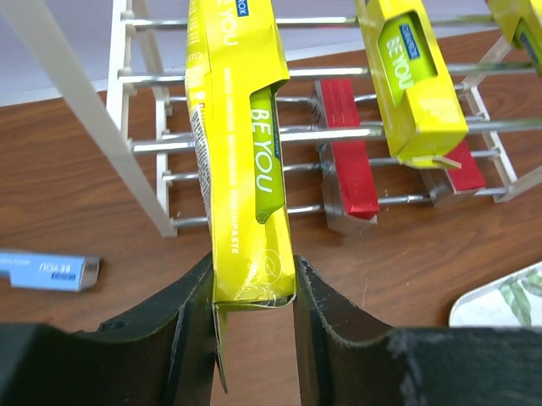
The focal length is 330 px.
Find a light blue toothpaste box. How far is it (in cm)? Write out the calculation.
Pixel: (29, 270)
Opposite edges: (47, 289), (50, 255)
Apparent span = √((50 − 47)² + (289 − 255)²) = 34 px
Real span ≈ 3.4 cm
Depth = focal length × real span / apparent span = 330 × 3.4 / 34 = 33.0 cm
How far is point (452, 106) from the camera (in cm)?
21.1
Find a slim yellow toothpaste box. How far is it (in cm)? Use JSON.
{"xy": [235, 61], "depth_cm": 15.1}
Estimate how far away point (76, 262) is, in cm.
32.9
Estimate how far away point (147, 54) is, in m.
0.350
